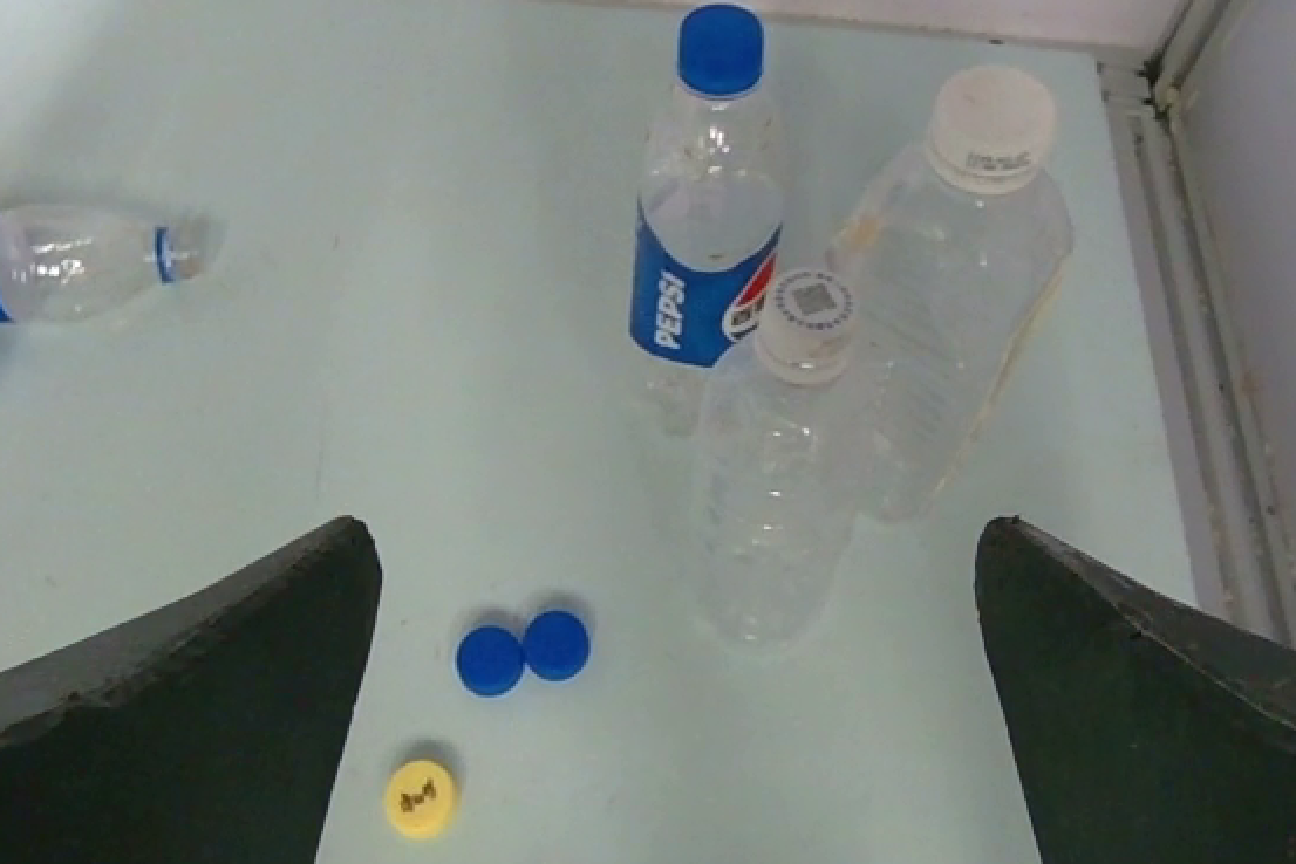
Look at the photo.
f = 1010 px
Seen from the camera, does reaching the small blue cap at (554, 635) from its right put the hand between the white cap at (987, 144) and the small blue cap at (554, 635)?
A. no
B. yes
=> B
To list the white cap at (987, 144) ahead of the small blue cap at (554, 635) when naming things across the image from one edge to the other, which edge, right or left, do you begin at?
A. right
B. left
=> A
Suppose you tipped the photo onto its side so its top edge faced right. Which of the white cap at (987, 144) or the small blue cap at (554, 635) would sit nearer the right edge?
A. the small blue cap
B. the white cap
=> B
